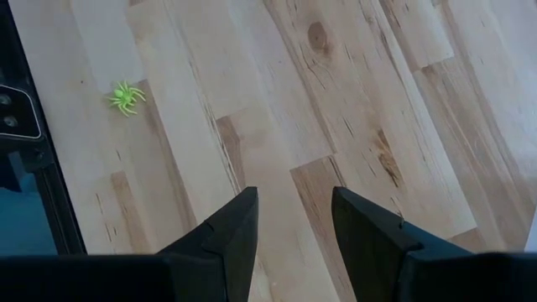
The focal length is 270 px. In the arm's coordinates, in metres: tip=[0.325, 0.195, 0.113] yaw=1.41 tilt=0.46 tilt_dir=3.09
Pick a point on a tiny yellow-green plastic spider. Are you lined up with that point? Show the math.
Tiny yellow-green plastic spider: at (123, 100)
Where the gripper would land: (294, 187)
Error right in the image ≈ -0.150 m
Error up in the image ≈ 0.075 m
Image right, in the arm's axes = (cos(yaw), sin(yaw)) = (cos(1.41), sin(1.41)) = (0.160, 0.987)
Image up, in the arm's axes = (-sin(yaw), cos(yaw)) = (-0.987, 0.160)
Move = error right × image right + error up × image up = -0.150 × (0.160, 0.987) + 0.075 × (-0.987, 0.160) = (-0.098, -0.136) m
New position = tip + move = (0.325, 0.195) + (-0.098, -0.136) = (0.227, 0.059) m
Length of the move = √((-0.098)² + (-0.136)²) = 0.168 m
Lined up (within 0.02 m)? 0.168 ≥ 0.02, so no
